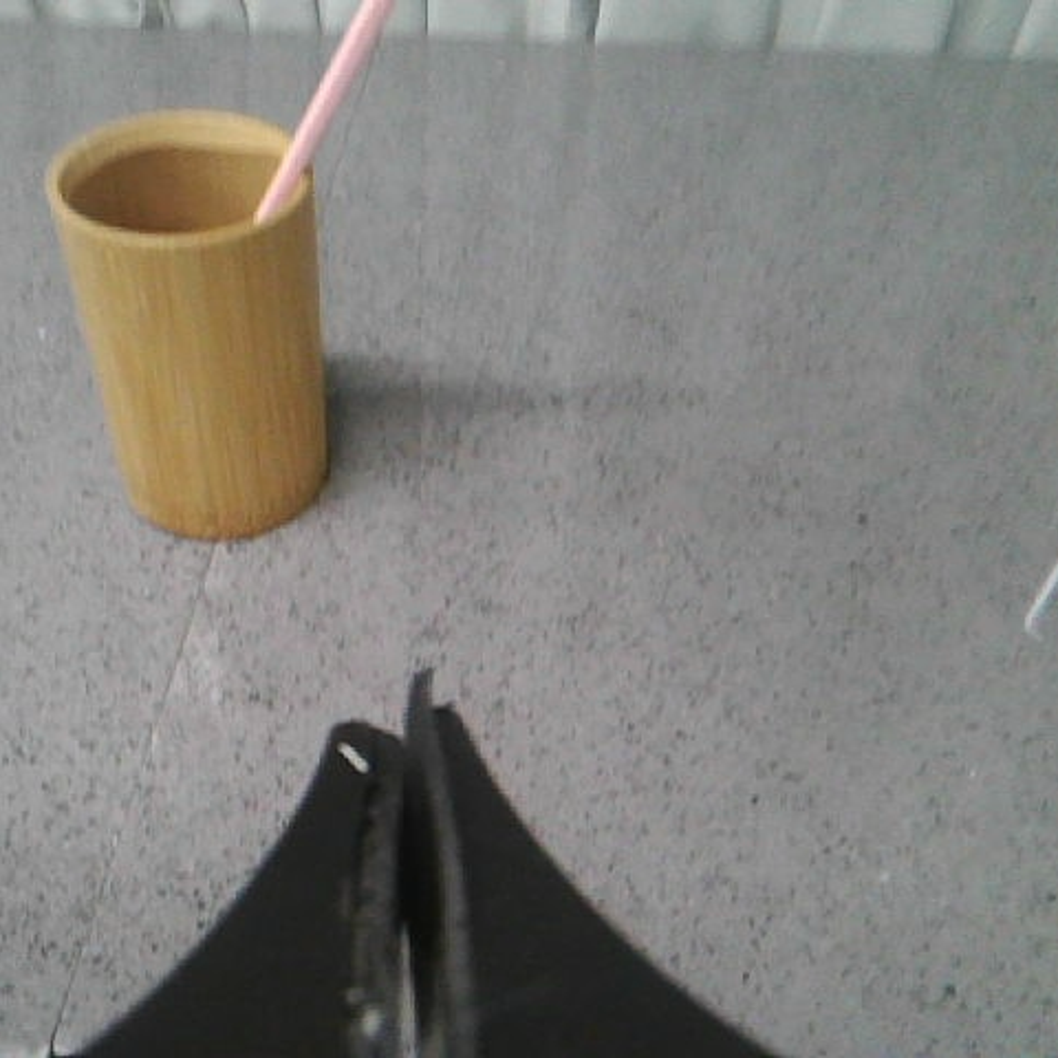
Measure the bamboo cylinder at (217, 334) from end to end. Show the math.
Real size ≈ 14.7 cm
Edges: (159, 112), (268, 528)
Apparent size = √((268 - 159)² + (528 - 112)²) = 430 px
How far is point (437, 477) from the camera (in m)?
0.42
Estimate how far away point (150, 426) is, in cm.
36.5
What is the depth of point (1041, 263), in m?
0.52
